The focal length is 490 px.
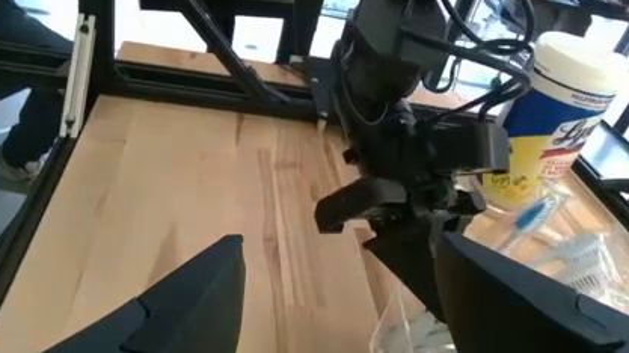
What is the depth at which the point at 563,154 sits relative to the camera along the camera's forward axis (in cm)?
59.3

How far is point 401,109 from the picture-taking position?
37.2cm

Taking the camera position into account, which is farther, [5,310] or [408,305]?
[408,305]

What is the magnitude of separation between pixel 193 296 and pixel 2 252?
42.0 cm

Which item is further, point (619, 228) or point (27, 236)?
point (619, 228)

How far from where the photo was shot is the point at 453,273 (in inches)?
3.81

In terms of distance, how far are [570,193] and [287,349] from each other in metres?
0.518

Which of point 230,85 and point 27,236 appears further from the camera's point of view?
point 230,85

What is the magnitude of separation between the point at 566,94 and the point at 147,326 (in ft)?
1.915

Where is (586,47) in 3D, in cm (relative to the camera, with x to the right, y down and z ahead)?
(31.6, -15.0, 57.0)

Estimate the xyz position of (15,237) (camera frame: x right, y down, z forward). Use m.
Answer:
(-0.265, 0.054, 0.424)

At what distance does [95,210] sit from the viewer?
47.1 cm

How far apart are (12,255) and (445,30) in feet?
1.284

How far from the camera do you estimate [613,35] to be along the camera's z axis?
11.208 ft

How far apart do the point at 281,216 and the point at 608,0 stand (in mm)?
2483

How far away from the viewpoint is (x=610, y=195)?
2.337ft

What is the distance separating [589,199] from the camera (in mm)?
714

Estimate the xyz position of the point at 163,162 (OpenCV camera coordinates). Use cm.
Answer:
(-17.3, -1.7, 55.6)

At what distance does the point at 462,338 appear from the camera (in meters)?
0.094

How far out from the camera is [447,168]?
13.89 inches

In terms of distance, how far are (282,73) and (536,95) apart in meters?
0.388

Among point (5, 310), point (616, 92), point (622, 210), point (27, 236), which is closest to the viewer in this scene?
point (5, 310)

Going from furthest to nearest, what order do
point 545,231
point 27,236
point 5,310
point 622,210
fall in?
1. point 622,210
2. point 545,231
3. point 27,236
4. point 5,310
